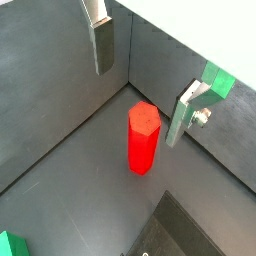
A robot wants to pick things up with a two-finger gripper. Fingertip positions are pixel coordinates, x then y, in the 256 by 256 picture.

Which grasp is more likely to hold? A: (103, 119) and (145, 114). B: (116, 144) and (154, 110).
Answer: B

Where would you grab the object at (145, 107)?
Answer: [[122, 129], [164, 137]]

